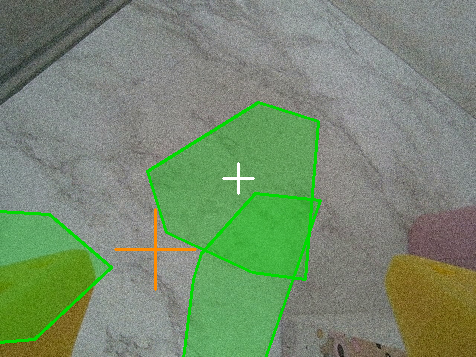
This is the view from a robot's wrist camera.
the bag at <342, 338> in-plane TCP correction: Right 0.075 m, then down 0.131 m.
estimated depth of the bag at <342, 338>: 0.208 m.
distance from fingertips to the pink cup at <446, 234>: 0.341 m.
